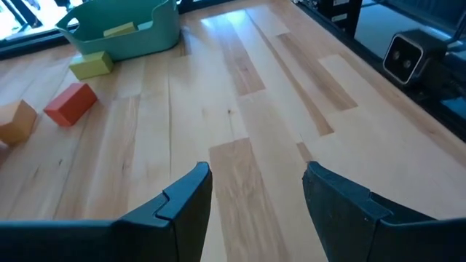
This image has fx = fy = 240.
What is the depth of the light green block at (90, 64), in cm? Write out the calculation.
Physical size ≈ 7.0 cm
Edges: (70, 69), (111, 60)
Apparent size = √((111 - 70)² + (69 - 60)²) = 42 px
Distance from the camera = focal length · physical size / apparent size = 240 · 7.0 / 42 = 40.0 cm
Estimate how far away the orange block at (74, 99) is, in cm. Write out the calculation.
Physical size ≈ 6.7 cm
Edges: (54, 120), (88, 86)
Apparent size = √((88 - 54)² + (120 - 86)²) = 48 px
Distance from the camera = focal length · physical size / apparent size = 240 · 6.7 / 48 = 33.5 cm
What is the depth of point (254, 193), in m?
0.217
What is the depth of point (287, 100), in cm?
29.8
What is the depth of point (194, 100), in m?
0.327
